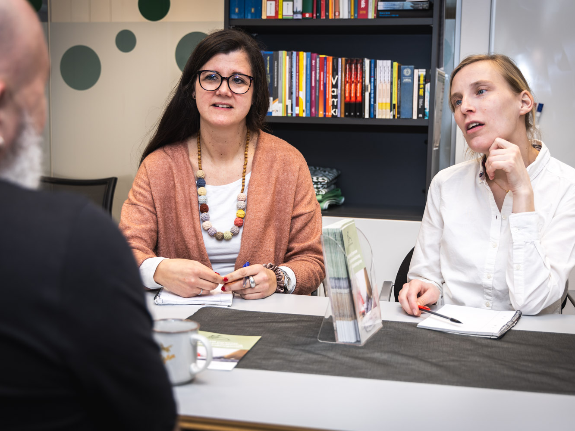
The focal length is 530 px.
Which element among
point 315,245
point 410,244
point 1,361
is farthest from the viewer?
point 410,244

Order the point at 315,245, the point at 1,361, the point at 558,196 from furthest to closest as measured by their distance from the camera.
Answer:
1. the point at 315,245
2. the point at 558,196
3. the point at 1,361

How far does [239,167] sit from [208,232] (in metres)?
0.27

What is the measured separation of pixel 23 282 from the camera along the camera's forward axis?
0.49m

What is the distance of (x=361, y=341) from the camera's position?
111 cm

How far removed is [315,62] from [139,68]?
38.9 inches

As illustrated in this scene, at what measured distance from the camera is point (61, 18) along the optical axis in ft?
9.75

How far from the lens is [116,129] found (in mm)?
3023

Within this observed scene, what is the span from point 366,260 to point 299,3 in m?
1.84

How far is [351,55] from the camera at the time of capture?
299cm

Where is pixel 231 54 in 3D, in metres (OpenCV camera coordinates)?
(-0.19, -0.55, 1.81)

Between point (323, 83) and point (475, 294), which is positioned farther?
point (323, 83)

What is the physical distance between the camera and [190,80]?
186 centimetres

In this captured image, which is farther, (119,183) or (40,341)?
(119,183)

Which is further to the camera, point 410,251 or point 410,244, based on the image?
point 410,244

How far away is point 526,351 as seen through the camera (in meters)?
1.09

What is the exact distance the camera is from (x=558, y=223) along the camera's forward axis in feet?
4.81

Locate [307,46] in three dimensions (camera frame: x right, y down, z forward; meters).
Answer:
(0.11, -0.96, 3.01)

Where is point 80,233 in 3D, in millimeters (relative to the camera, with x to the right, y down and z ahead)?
(-202, 17, 521)

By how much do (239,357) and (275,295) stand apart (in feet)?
1.54

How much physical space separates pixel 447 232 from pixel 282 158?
24.5 inches

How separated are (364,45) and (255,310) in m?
2.08

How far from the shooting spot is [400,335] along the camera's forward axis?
1173 millimetres
